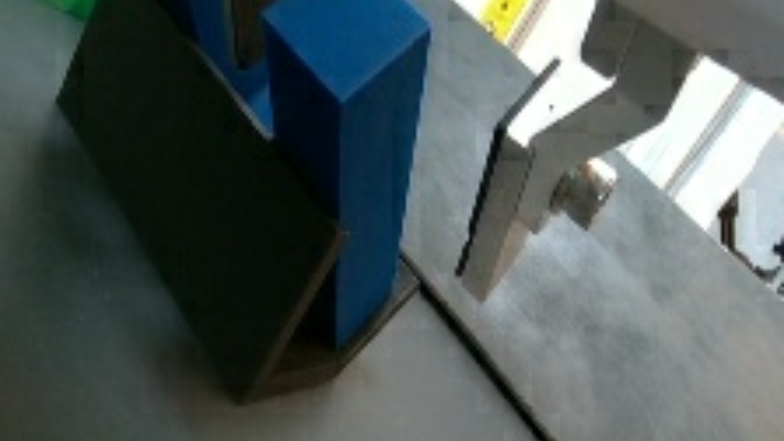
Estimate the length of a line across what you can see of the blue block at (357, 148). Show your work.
Physical size: about 3.7 cm
Edge pixels: (281, 148), (411, 148)
Size in pixels = 411 - 281 = 130 px
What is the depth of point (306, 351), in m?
0.19
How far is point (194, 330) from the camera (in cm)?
16.7
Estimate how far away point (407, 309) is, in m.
0.33
